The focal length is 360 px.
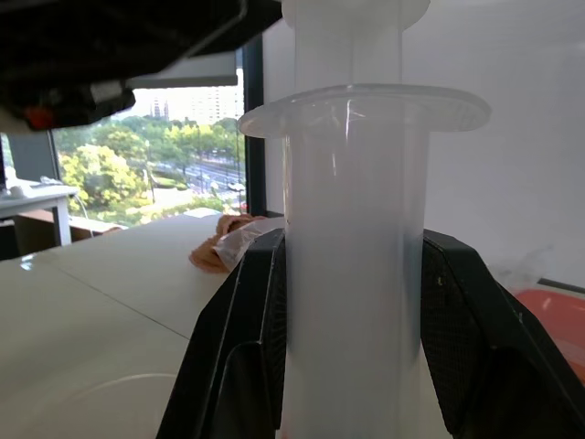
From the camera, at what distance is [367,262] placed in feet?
0.26

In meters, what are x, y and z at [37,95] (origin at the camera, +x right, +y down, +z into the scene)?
(-0.086, -0.043, 0.122)

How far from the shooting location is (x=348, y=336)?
0.08 metres

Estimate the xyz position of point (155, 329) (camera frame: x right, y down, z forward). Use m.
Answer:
(-0.150, 0.125, 0.409)

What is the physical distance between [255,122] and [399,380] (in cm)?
6.9

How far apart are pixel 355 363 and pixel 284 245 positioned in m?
0.03

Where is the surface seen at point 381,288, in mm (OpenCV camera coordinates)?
(21, 15, 79)

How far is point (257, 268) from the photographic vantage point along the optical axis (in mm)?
77

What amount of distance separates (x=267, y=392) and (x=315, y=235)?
34 mm

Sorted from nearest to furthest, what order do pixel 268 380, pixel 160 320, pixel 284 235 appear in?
1. pixel 268 380
2. pixel 284 235
3. pixel 160 320

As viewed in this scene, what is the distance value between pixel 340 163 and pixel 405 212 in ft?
0.06

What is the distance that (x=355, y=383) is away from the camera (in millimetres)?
82

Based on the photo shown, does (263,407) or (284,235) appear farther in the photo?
(284,235)

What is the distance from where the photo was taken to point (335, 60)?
82 mm

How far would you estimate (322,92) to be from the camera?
72 mm

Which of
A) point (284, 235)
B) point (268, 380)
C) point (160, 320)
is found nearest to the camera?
point (268, 380)

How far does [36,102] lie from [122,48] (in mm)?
53

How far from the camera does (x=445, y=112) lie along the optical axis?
7.8 centimetres

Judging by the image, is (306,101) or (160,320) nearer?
(306,101)

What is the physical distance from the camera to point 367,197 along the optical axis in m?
0.08

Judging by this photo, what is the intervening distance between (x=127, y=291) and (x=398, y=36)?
50.7 centimetres

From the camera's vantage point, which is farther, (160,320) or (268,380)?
(160,320)

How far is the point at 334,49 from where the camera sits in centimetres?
8.1
